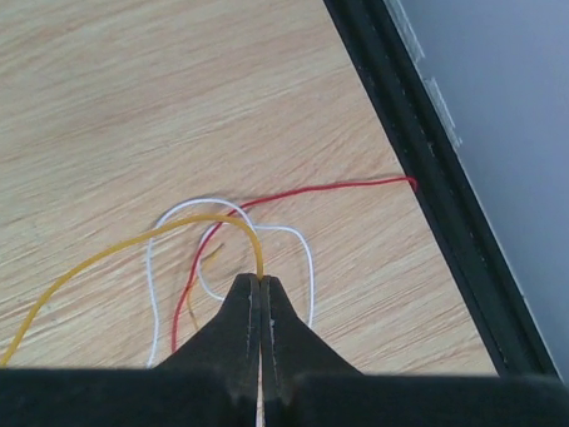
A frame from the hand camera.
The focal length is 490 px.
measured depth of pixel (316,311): 11.1 inches
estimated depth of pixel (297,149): 11.2 inches
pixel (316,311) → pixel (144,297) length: 3.8 inches
